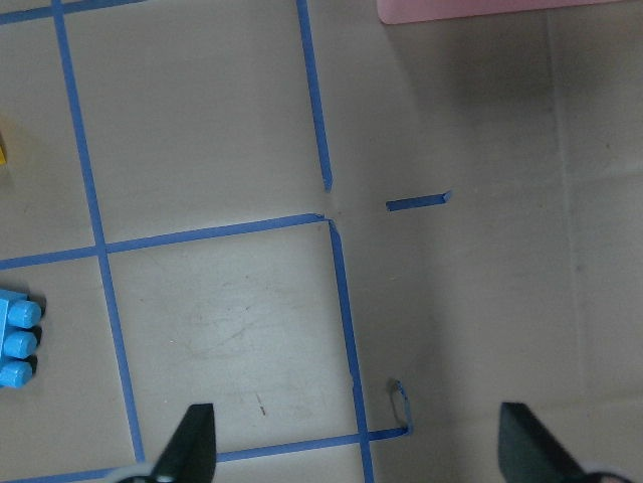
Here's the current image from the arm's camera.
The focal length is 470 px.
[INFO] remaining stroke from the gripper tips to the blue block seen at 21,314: 29.0 centimeters.
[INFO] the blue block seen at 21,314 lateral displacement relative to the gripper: 31.2 centimeters to the left.
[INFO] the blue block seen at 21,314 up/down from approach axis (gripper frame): 4.6 centimeters down.
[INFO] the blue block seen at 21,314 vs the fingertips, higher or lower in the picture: Higher.
